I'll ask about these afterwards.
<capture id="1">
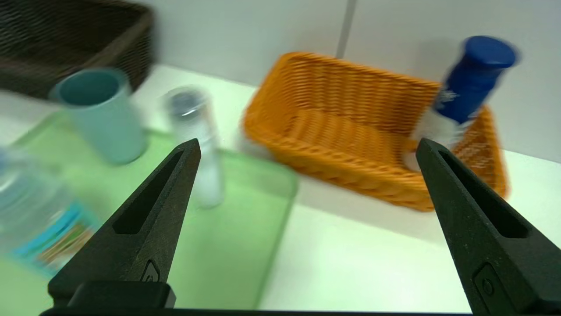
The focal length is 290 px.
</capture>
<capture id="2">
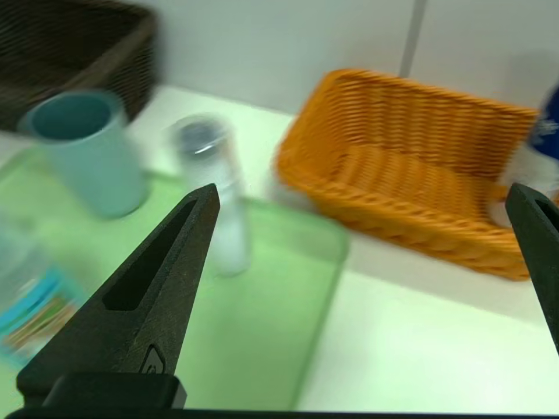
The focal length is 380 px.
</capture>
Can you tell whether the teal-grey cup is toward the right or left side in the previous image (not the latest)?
left
